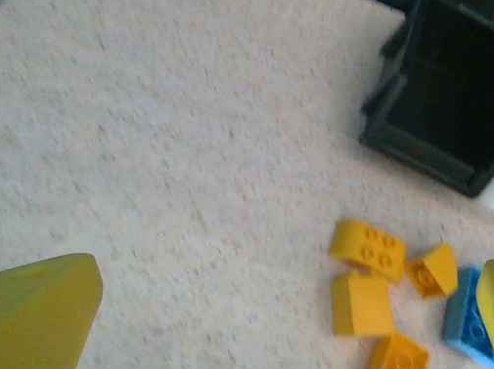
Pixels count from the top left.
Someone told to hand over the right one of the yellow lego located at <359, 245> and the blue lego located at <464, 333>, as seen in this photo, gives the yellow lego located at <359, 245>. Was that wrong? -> yes
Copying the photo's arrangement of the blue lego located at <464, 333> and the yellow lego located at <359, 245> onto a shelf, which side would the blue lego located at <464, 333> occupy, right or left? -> right
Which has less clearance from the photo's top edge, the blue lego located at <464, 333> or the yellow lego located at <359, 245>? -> the yellow lego
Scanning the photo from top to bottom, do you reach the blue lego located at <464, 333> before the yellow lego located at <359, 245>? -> no
